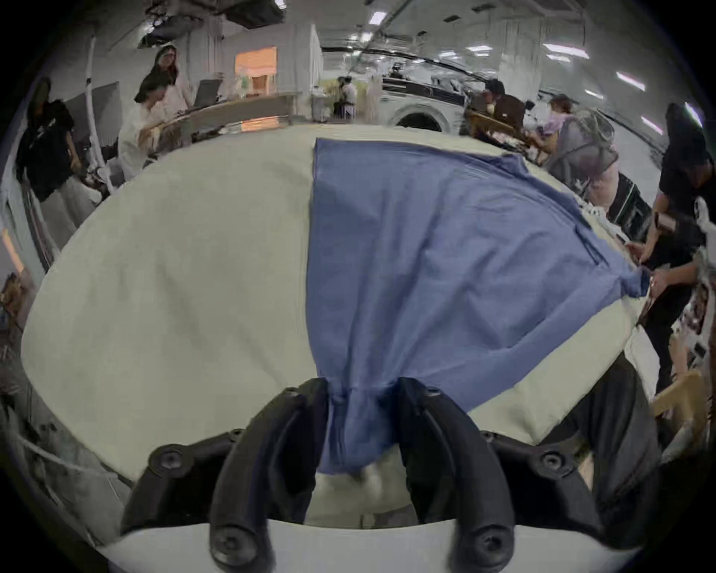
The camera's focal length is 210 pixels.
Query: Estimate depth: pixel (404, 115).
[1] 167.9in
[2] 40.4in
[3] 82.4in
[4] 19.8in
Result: 2
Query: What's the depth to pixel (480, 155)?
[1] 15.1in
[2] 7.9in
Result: 1
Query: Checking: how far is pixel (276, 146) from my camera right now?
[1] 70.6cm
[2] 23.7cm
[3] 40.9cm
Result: 3
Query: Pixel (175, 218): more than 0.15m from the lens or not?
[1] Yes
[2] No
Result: 1
